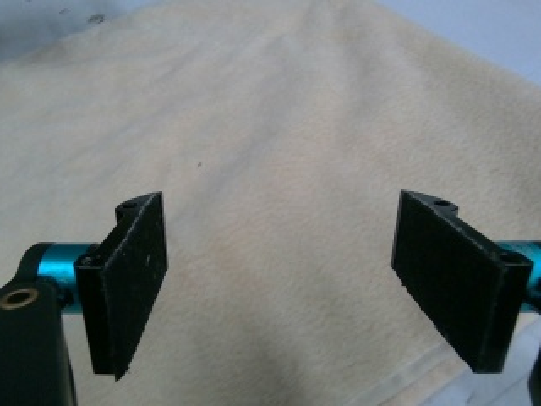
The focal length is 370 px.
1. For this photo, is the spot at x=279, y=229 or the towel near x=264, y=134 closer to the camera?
the spot at x=279, y=229
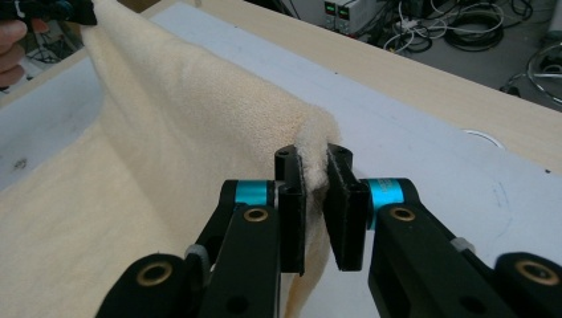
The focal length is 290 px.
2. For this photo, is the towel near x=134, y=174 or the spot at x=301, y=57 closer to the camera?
the towel near x=134, y=174
